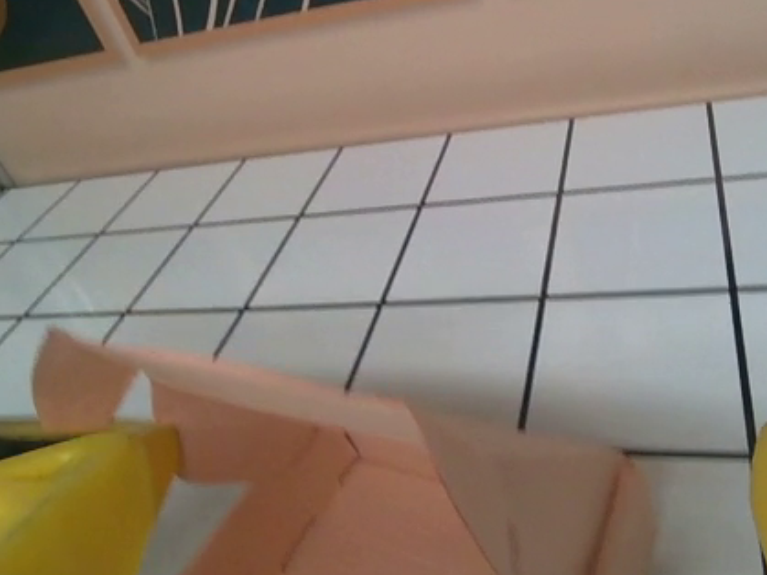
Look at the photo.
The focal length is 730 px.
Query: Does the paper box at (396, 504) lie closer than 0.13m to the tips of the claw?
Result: No.
